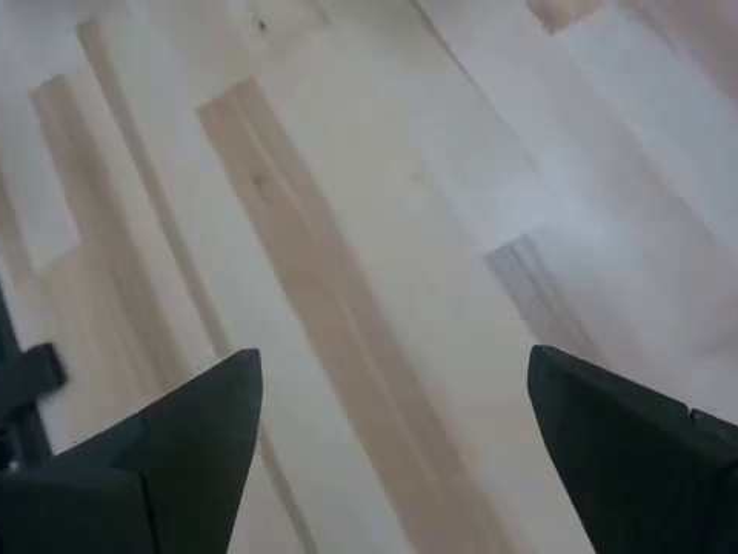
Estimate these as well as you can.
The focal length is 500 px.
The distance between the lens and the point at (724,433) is 68 millimeters.
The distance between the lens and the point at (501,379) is 219 millimeters.
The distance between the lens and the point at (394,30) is 266 millimeters.
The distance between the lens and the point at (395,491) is 215 millimeters.
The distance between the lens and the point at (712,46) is 239 millimeters.
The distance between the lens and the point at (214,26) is 285 millimeters.
